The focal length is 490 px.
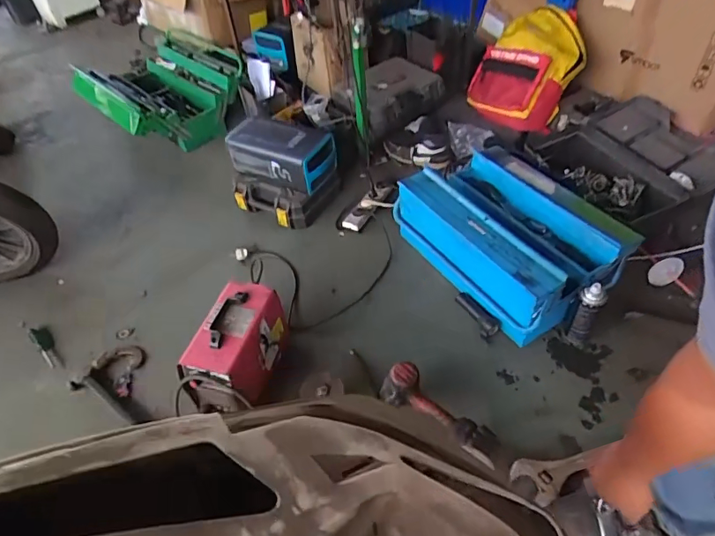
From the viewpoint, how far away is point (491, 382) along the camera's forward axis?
1.222m

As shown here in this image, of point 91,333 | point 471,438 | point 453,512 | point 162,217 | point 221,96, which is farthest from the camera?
point 221,96

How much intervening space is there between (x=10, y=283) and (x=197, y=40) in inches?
55.51

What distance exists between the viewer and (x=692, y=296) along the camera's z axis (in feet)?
4.207

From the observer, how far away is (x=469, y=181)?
1.428 m

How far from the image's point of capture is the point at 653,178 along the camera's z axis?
1.402 m

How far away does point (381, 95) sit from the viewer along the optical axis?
64.59 inches

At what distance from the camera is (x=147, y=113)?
184.8 centimetres

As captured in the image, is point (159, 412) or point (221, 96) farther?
point (221, 96)

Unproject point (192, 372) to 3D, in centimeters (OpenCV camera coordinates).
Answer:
(-35.8, 22.7, 106.5)

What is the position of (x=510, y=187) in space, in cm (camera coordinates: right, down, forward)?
(44.1, -23.2, 141.2)

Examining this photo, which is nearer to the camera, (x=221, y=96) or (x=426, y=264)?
(x=426, y=264)

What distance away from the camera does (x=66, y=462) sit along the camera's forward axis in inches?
10.79

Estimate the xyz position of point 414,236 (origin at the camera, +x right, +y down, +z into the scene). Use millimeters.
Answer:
(171, -94, 1464)

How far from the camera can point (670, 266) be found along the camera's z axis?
50.78 inches

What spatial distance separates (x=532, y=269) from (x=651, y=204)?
1.608 feet

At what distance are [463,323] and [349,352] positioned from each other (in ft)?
1.075

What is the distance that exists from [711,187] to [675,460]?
3.756 feet

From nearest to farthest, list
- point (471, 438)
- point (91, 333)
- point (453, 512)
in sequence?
point (453, 512) → point (471, 438) → point (91, 333)

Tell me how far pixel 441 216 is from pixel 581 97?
79.2 centimetres

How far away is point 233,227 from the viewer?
1699 millimetres

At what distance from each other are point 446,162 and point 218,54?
1.201 metres

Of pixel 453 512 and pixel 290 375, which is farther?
pixel 290 375
